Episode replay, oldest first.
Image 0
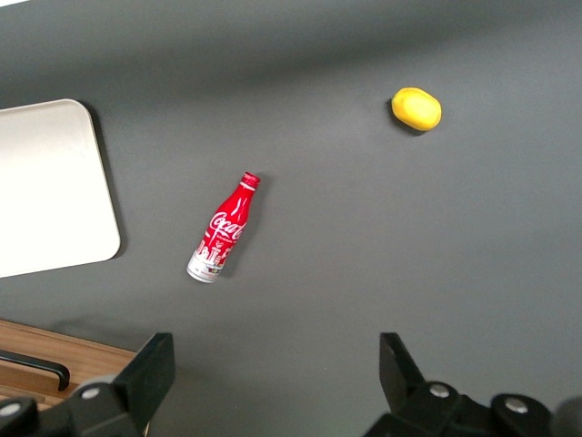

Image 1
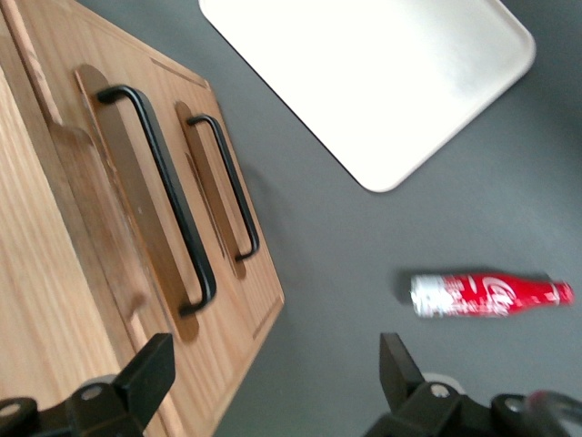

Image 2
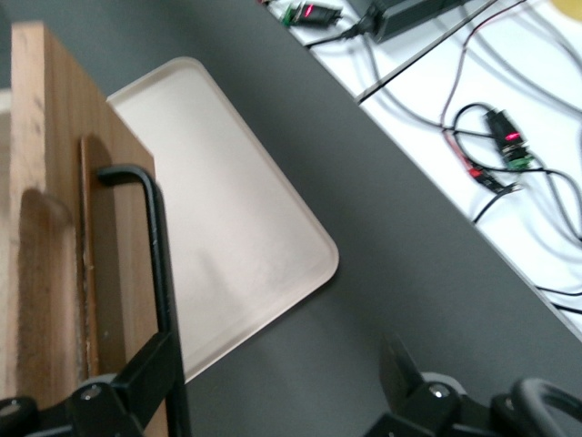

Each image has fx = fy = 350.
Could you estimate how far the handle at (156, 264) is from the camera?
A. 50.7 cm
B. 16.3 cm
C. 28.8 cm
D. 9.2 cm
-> B. 16.3 cm
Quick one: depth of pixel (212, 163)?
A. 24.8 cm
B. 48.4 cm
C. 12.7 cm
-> B. 48.4 cm
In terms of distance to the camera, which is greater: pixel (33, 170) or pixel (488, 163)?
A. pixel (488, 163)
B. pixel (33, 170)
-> A. pixel (488, 163)
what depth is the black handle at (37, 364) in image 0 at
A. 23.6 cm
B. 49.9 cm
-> B. 49.9 cm
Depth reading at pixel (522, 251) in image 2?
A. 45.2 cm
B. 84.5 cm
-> A. 45.2 cm
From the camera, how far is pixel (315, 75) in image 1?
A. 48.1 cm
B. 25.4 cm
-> A. 48.1 cm
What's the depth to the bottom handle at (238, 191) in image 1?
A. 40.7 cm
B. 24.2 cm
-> A. 40.7 cm
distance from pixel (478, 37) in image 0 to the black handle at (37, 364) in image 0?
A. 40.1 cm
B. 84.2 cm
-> B. 84.2 cm
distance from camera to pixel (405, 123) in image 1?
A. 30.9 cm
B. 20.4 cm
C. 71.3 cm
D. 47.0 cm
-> D. 47.0 cm
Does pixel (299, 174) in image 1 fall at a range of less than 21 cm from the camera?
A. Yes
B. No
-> B. No
